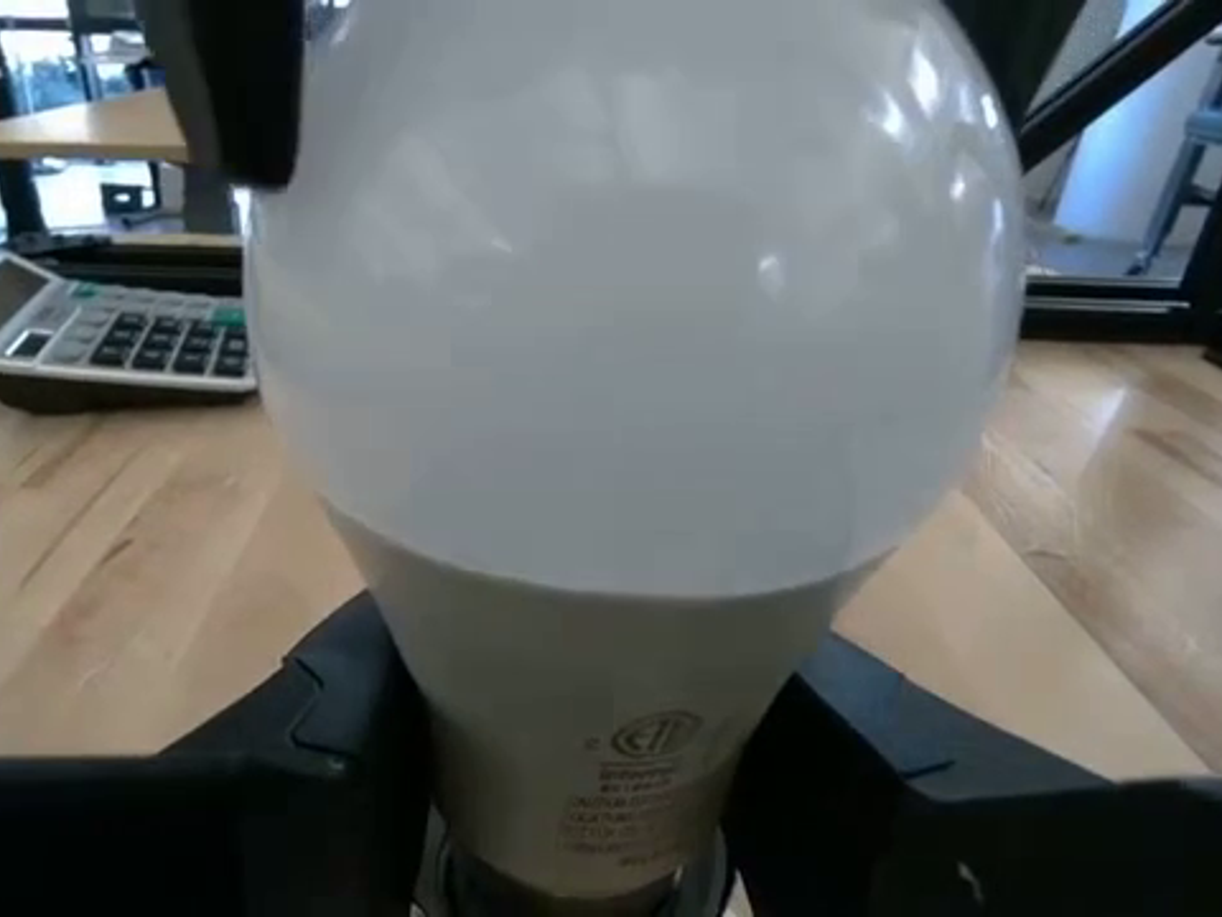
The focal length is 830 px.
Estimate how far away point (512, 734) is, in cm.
6.8
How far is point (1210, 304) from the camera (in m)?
0.45
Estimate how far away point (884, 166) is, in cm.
5.1
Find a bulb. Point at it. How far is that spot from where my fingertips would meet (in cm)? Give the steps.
Where the fingertips would meet: at (574, 610), depth ≈ 11.0 cm
Bulb: at (635, 243), depth ≈ 5.0 cm
Ahead = object depth - fingertip depth = 5.0 - 11.0 = -6.0 cm
Right of the fingertips ≈ -0.2 cm
Down from the fingertips ≈ -3.2 cm
Straight-line distance = √(ahead² + right² + down²) = √((-6.0)² + (-0.2)² + (-3.2)²) = 6.8 cm
